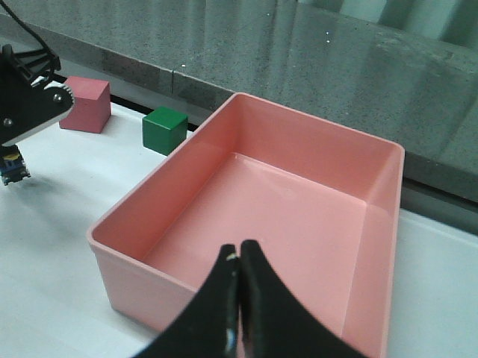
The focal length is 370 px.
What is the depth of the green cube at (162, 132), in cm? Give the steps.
True span ~ 6.7 cm
Edge pixels: (156, 151), (170, 109)
Apparent span = sqrt((170 - 156)**2 + (151 - 109)**2) = 44 px
Depth = focal length * true span / apparent span = 370 * 6.7 / 44 = 56.3 cm
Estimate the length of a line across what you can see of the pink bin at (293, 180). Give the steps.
True span ~ 25.6 cm
Edge pixels: (119, 201), (395, 236)
Apparent span = sqrt((395 - 119)**2 + (236 - 201)**2) = 278 px
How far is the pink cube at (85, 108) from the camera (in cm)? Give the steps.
True span ~ 8.0 cm
Edge pixels: (83, 130), (90, 79)
Apparent span = sqrt((90 - 83)**2 + (130 - 79)**2) = 51 px
Depth = focal length * true span / apparent span = 370 * 8.0 / 51 = 58.0 cm
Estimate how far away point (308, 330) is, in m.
0.068
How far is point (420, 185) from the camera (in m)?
0.514
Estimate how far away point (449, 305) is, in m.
0.420
